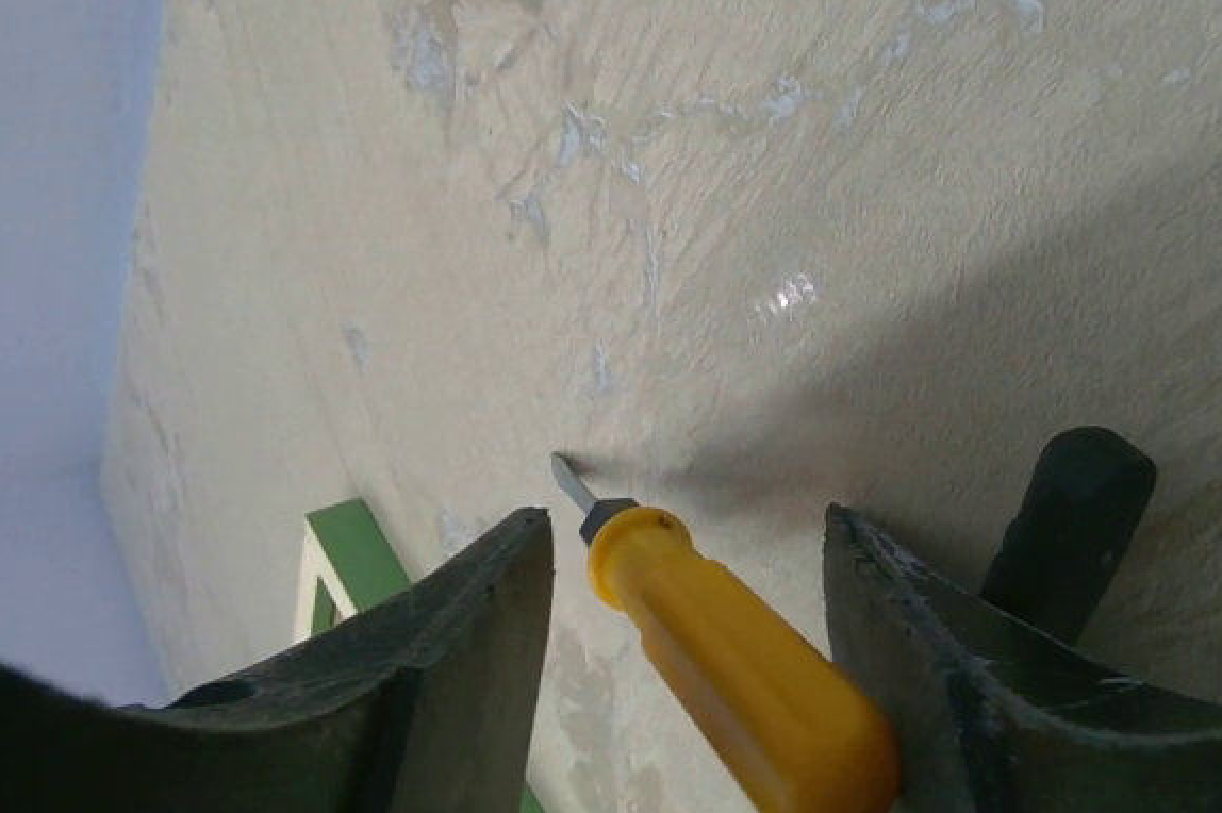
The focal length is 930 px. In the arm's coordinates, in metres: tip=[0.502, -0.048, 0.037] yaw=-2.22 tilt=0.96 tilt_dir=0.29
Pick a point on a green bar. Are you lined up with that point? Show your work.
Green bar: at (343, 526)
Going straight down, the gripper lands at: (684, 531)
Error right in the picture: about -0.191 m
Error up in the picture: about -0.078 m
Picture right, in the arm's axes = (cos(yaw), sin(yaw)) = (cos(-2.22), sin(-2.22)) = (-0.605, -0.797)
Picture up, in the arm's axes = (-sin(yaw), cos(yaw)) = (0.797, -0.605)
Move = error right * picture right + error up * picture up = -0.191 * (-0.605, -0.797) + (-0.078) * (0.797, -0.605) = (0.053, 0.199) m
Goal = tip + move = (0.502, -0.048) + (0.053, 0.199) = (0.555, 0.151) m
Distance to move = sqrt(0.053^2 + 0.199^2) = 0.206 m
Lined up (within 0.02 m)? 0.206 >= 0.02, so no
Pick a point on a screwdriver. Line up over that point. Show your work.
Screwdriver: at (795, 728)
Going straight down, the gripper lands at: (684, 531)
Error right in the picture: about 0.046 m
Error up in the picture: about 0.002 m
Picture right, in the arm's axes = (cos(yaw), sin(yaw)) = (cos(-2.22), sin(-2.22)) = (-0.605, -0.797)
Picture up, in the arm's axes = (-sin(yaw), cos(yaw)) = (0.797, -0.605)
Move = error right * picture right + error up * picture up = 0.046 * (-0.605, -0.797) + 0.002 * (0.797, -0.605) = (-0.026, -0.038) m
Goal = tip + move = (0.502, -0.048) + (-0.026, -0.038) = (0.476, -0.086) m
Distance to move = sqrt((-0.026)^2 + (-0.038)^2) = 0.046 m
Lined up before moving (within 0.02 m)? 0.046 >= 0.02, so no
